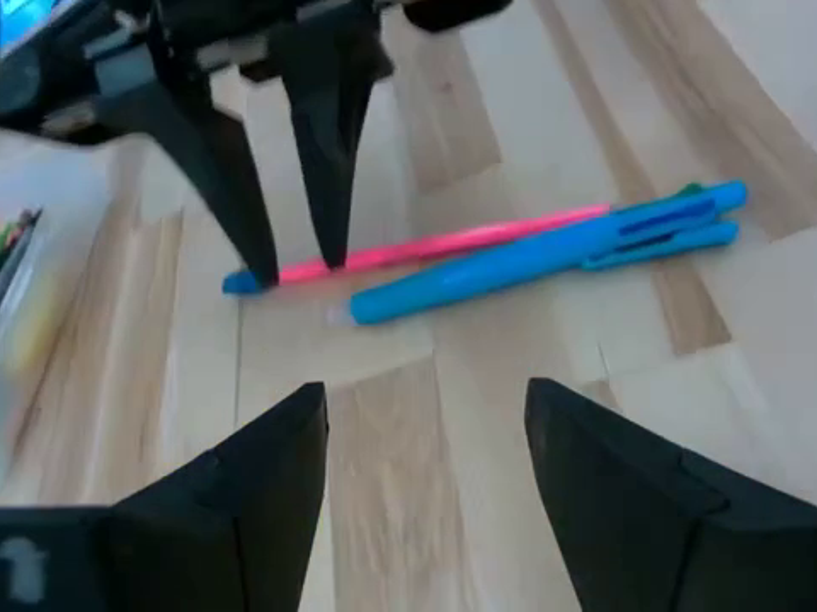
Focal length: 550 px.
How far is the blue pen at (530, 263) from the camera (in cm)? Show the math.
Physical size ~ 12.5 cm
Opposite edges: (350, 309), (721, 215)
Size in pixels = sqrt((721 - 350)**2 + (309 - 215)**2) = 383 px
Distance = focal length * physical size / size in pixels = 550 * 12.5 / 383 = 18.0 cm
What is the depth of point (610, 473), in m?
0.074
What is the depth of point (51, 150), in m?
0.461
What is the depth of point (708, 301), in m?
0.160
